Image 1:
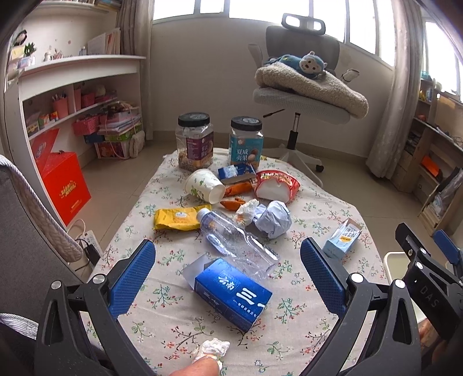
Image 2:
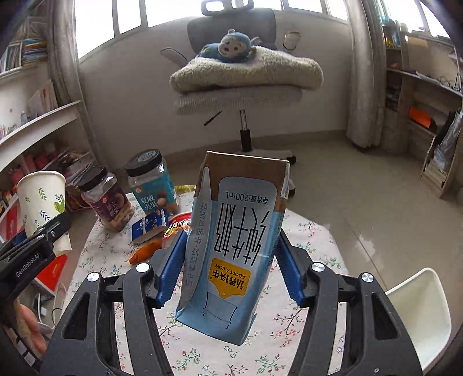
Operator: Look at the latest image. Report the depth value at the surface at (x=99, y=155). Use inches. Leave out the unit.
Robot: 41.9
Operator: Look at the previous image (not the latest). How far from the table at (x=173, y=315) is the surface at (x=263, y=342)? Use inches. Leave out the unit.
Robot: 5.5
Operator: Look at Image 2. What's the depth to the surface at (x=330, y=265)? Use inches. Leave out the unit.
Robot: 10.3
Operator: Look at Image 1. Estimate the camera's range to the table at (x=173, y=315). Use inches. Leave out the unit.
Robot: 8.4
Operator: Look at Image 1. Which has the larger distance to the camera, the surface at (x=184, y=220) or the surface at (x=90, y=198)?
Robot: surface at (x=90, y=198)
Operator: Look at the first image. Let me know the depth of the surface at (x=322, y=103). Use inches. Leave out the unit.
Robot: 24.8
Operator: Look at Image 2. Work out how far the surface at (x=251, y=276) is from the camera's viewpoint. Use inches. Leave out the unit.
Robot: 3.5
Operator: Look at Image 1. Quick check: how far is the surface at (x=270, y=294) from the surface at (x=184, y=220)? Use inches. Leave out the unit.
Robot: 9.0
